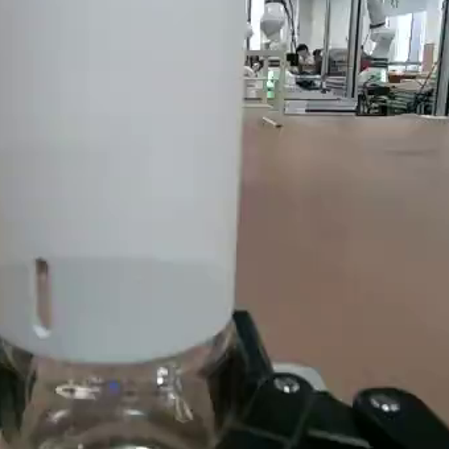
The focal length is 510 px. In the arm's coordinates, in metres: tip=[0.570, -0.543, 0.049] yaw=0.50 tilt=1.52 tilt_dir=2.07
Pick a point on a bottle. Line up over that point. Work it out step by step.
Bottle: pixel (112, 435)
Where the gripper would land: below the picture
Offset right in the picture ~ 0.000 m
Offset up in the picture ~ -0.044 m (measured in the arm's xy plane; from this camera angle, the point appears above the landing spot)
Picture right, in the arm's axes = (cos(yaw), sin(yaw)) = (cos(0.50), sin(0.50)) = (0.878, 0.479)
Picture up, in the arm's axes = (-sin(yaw), cos(yaw)) = (-0.479, 0.878)
Move = offset right * picture right + offset up * picture up = 0.000 * (0.878, 0.479) + (-0.044) * (-0.479, 0.878) = (0.021, -0.039) m
New position = tip + move = (0.570, -0.543) + (0.021, -0.039) = (0.591, -0.582) m
Length of the move = sqrt(0.021**2 + (-0.039)**2) = 0.044 m
Lined up before the move (within 0.02 m)? 0.044 >= 0.02, so no
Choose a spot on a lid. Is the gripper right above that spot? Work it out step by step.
Lid: pixel (112, 90)
Where the gripper would land: below the picture
Offset right in the picture ~ 0.001 m
Offset up in the picture ~ -0.048 m (measured in the arm's xy plane; from this camera angle, the point appears above the landing spot)
Picture right, in the arm's axes = (cos(yaw), sin(yaw)) = (cos(0.50), sin(0.50)) = (0.878, 0.479)
Picture up, in the arm's axes = (-sin(yaw), cos(yaw)) = (-0.479, 0.878)
Move = offset right * picture right + offset up * picture up = 0.001 * (0.878, 0.479) + (-0.048) * (-0.479, 0.878) = (0.024, -0.042) m
New position = tip + move = (0.570, -0.543) + (0.024, -0.042) = (0.594, -0.585) m
Length of the move = sqrt(0.024**2 + (-0.042)**2) = 0.048 m
Lined up (within 0.02 m)? 0.048 >= 0.02, so no
